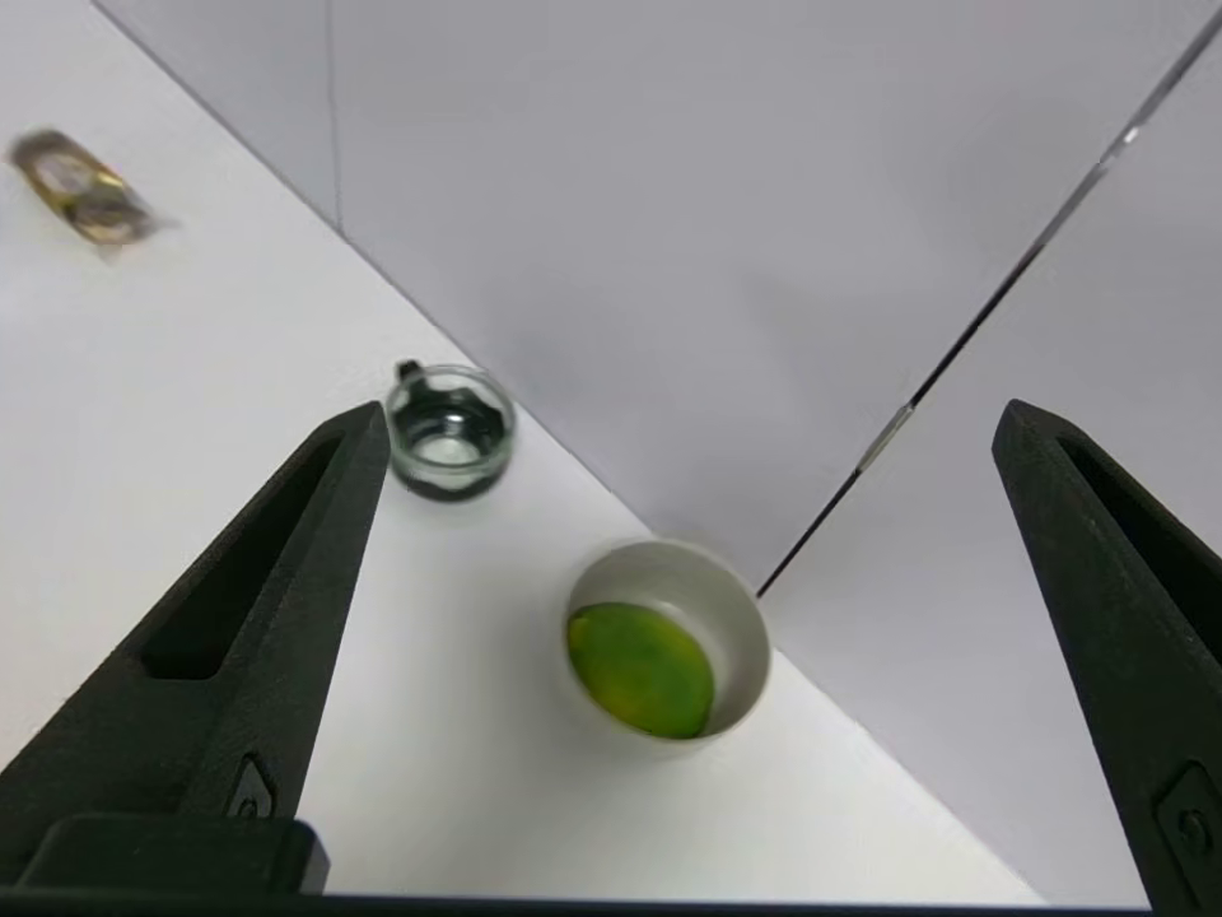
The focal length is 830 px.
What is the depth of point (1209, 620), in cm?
8.9
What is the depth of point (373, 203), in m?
0.592
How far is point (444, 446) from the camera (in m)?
0.533
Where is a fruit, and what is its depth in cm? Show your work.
Pixel: (642, 666)
Edges: (567, 638), (712, 696)
Size in the image = sqrt((712 - 567)**2 + (696 - 638)**2) = 156 px
Actual size ~ 9.2 cm
Distance = focal length * actual size / size in the image = 830 * 9.2 / 156 = 48.9 cm
